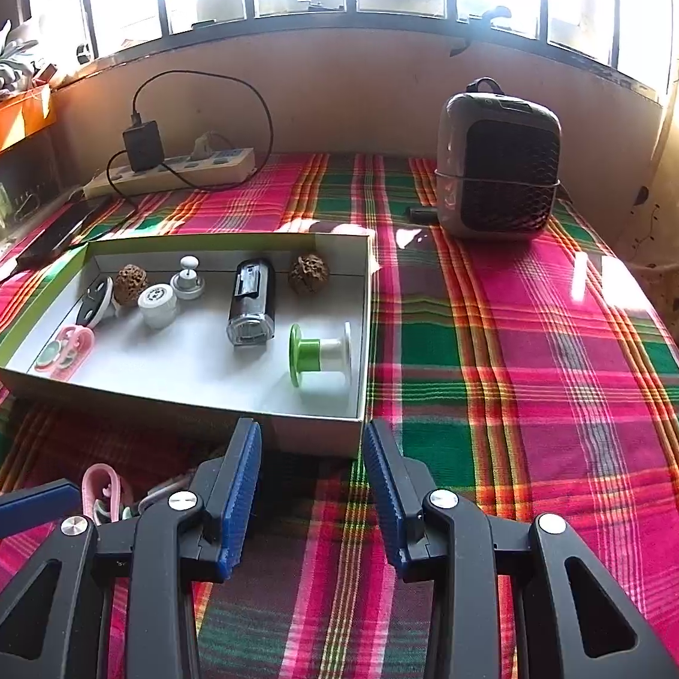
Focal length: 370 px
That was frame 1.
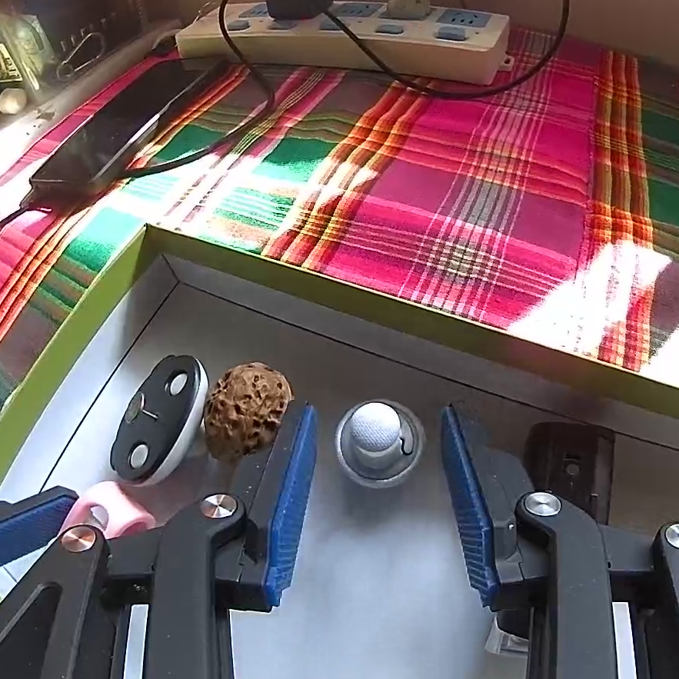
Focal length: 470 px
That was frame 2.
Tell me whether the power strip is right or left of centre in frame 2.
right
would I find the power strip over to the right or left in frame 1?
left
